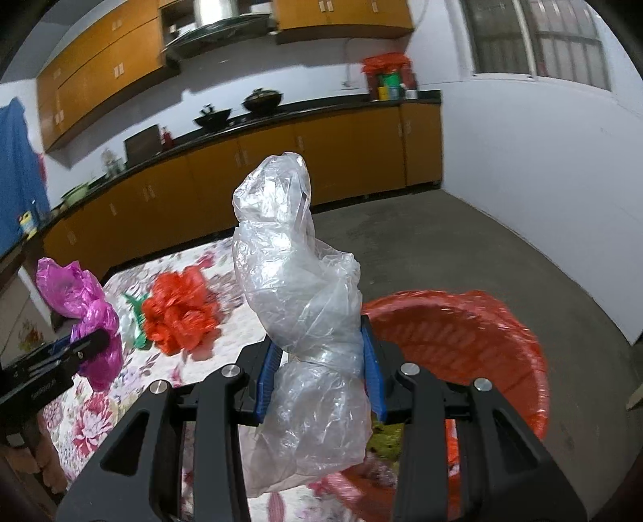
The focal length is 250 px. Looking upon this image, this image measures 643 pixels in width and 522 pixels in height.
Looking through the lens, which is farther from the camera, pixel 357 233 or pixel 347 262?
pixel 357 233

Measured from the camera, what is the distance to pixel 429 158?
1.722 meters

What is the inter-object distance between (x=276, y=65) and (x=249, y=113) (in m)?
0.509

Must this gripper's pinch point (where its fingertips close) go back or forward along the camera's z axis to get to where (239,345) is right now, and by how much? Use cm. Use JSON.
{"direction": "forward", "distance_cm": 16.4}

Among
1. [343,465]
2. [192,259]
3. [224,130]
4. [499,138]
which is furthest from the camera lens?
[224,130]

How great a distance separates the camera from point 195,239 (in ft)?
5.705

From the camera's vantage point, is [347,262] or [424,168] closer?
[347,262]

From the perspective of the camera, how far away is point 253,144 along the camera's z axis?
4.794 feet

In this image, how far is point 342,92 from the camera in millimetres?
1824

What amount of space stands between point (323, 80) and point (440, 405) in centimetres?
233.0

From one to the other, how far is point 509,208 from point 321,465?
1.674 meters

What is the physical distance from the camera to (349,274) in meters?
0.108

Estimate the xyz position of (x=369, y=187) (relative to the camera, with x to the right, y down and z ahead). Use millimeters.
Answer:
(364, -554, 1777)

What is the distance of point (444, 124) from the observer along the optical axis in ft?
5.078

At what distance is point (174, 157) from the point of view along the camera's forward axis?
4.502 feet

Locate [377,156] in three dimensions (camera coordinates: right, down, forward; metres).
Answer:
(0.408, -0.759, 1.657)

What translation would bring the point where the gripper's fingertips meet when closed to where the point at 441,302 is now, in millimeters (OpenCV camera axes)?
(157, 18, 167)

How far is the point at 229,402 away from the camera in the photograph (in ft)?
0.203

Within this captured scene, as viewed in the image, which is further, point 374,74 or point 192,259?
point 374,74

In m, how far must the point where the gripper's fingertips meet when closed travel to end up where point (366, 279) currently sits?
1.032

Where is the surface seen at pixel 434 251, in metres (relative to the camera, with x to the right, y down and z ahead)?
(0.601, -0.053, 1.218)

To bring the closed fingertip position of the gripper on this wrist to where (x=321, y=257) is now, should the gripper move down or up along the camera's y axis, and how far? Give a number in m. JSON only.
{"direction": "up", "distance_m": 0.038}

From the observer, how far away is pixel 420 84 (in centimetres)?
159.1

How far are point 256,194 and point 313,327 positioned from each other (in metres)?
0.071

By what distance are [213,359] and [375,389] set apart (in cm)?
27.0

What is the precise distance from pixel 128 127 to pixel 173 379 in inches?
97.69

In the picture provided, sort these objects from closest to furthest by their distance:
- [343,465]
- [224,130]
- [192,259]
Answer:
[343,465] < [192,259] < [224,130]
